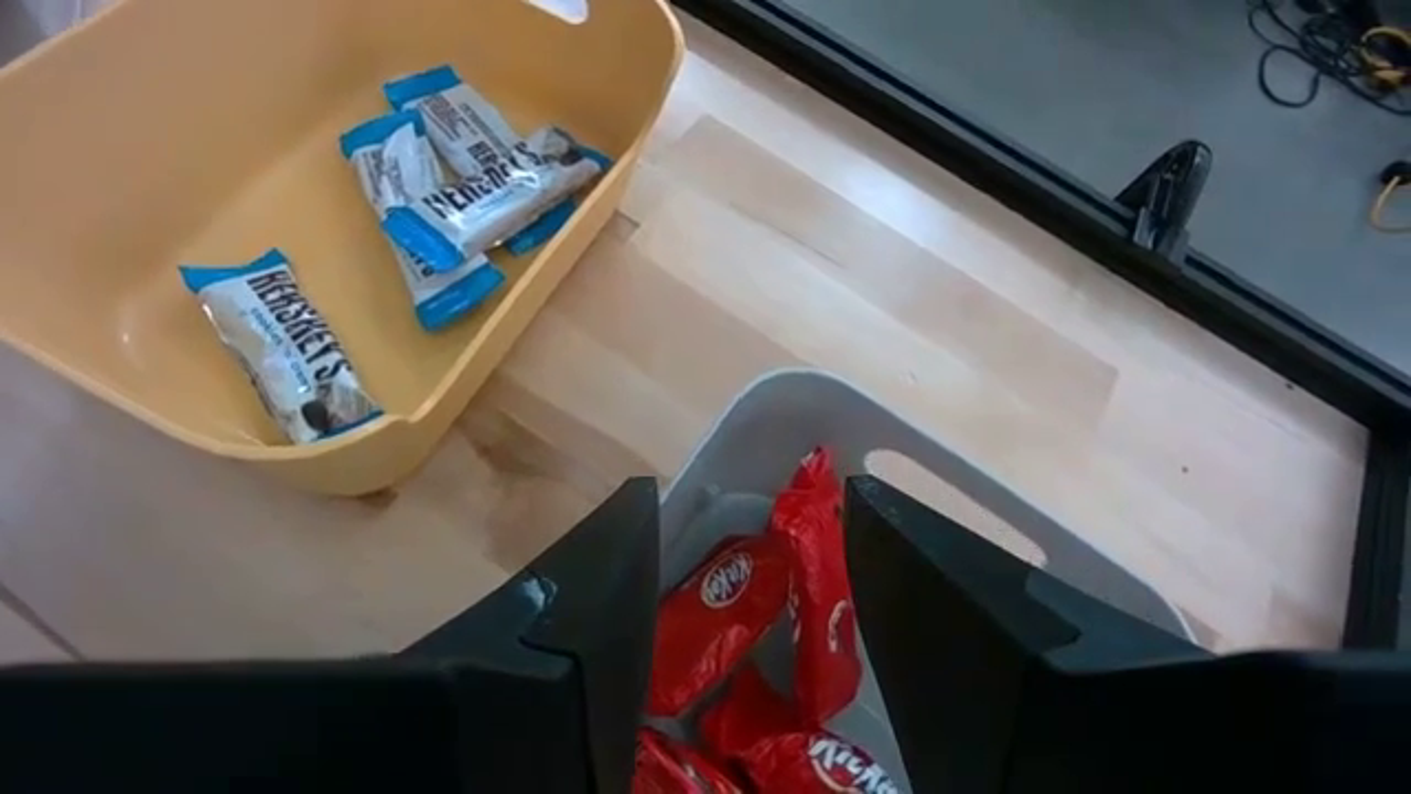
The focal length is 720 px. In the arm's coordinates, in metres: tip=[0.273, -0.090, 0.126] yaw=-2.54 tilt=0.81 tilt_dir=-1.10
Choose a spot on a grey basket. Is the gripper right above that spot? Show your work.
Grey basket: at (801, 411)
Where the gripper would land: (687, 620)
Offset right in the picture ≈ 0.028 m
Offset up in the picture ≈ 0.053 m
Picture right, in the arm's axes = (cos(yaw), sin(yaw)) = (cos(-2.54), sin(-2.54)) = (-0.824, -0.566)
Picture up, in the arm's axes = (-sin(yaw), cos(yaw)) = (0.566, -0.824)
Move = offset right · picture right + offset up · picture up = 0.028 · (-0.824, -0.566) + 0.053 · (0.566, -0.824) = (0.007, -0.060) m
Target = tip + move = (0.273, -0.090) + (0.007, -0.060) = (0.280, -0.150) m
Distance to move = √(0.007² + (-0.060)²) = 0.060 m
Lined up (within 0.02 m)? 0.060 ≥ 0.02, so no
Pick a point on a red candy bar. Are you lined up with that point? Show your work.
Red candy bar: at (717, 614)
Where the gripper would land: (687, 620)
Offset right in the picture ≈ 0.009 m
Offset up in the picture ≈ 0.002 m
Picture right, in the arm's axes = (cos(yaw), sin(yaw)) = (cos(-2.54), sin(-2.54)) = (-0.824, -0.566)
Picture up, in the arm's axes = (-sin(yaw), cos(yaw)) = (0.566, -0.824)
Move = offset right · picture right + offset up · picture up = 0.009 · (-0.824, -0.566) + 0.002 · (0.566, -0.824) = (-0.006, -0.007) m
Target = tip + move = (0.273, -0.090) + (-0.006, -0.007) = (0.267, -0.097) m
Distance to move = √((-0.006)² + (-0.007)²) = 0.009 m
Lined up (within 0.02 m)? 0.009 < 0.02, so yes
